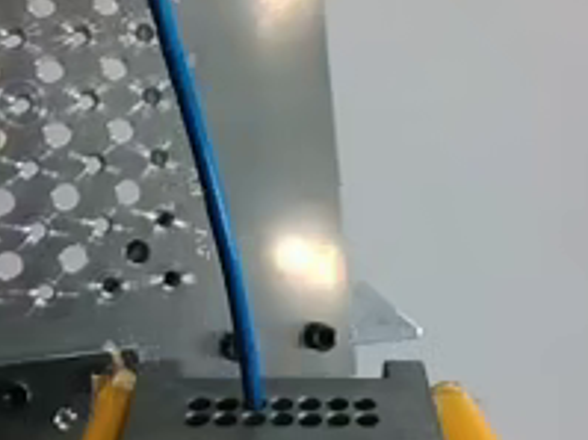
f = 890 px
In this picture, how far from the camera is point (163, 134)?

29.0 cm

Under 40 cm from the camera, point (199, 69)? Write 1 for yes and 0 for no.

1

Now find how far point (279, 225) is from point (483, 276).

10.0 cm

